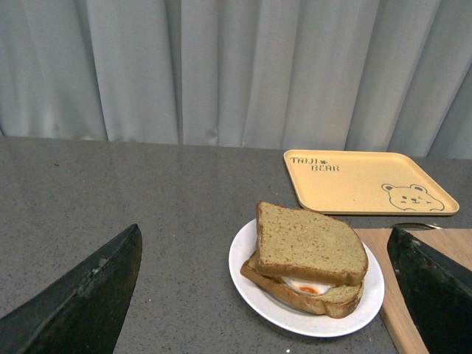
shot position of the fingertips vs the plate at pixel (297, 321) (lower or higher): higher
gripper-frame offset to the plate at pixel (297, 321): 2 inches right, then 9 inches down, then 5 inches forward
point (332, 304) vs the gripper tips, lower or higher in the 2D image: lower
